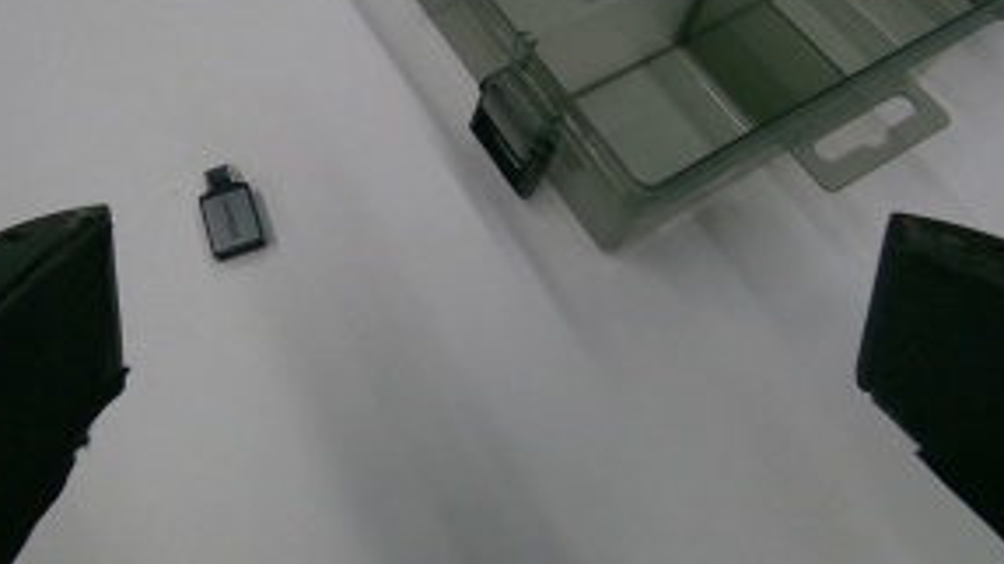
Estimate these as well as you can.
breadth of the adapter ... 17 mm
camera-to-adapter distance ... 205 mm
